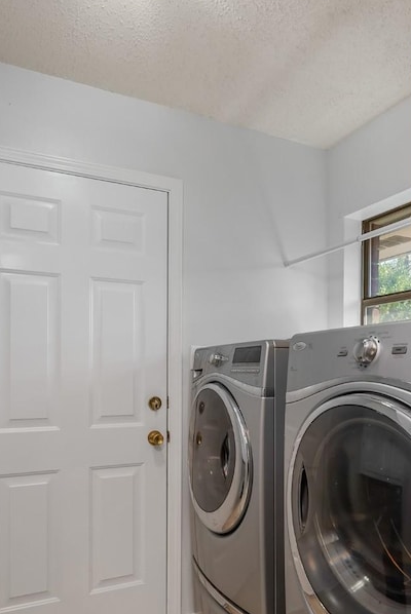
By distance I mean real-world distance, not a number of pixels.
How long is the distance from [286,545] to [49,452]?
1.13 meters

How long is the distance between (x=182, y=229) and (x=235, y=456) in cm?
114

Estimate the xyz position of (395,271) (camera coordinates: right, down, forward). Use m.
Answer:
(0.97, -0.17, 2.40)

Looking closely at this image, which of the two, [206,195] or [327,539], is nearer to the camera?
[327,539]

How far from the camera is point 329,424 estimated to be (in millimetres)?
1069

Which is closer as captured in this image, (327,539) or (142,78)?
(327,539)

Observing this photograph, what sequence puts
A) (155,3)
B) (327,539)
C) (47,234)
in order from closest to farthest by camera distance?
1. (327,539)
2. (155,3)
3. (47,234)

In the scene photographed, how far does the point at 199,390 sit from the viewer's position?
1992mm

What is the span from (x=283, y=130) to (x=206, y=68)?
24.6 inches

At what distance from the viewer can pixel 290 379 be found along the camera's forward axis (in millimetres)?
1236

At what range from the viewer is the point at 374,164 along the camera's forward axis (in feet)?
7.73

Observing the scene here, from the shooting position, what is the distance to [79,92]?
2.19 m

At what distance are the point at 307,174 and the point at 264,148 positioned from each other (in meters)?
0.29

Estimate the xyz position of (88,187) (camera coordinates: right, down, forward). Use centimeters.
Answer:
(-49, -50, 215)

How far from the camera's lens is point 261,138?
8.39 feet

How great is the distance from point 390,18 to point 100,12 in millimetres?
992

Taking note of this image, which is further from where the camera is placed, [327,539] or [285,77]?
[285,77]

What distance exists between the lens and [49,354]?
1.99 metres

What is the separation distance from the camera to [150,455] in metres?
2.09

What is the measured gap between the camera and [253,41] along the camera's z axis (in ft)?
6.17

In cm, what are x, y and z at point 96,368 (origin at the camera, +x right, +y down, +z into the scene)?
(-46, 27, 205)

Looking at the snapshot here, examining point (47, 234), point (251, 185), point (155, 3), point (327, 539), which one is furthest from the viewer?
point (251, 185)

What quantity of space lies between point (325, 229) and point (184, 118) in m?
0.94
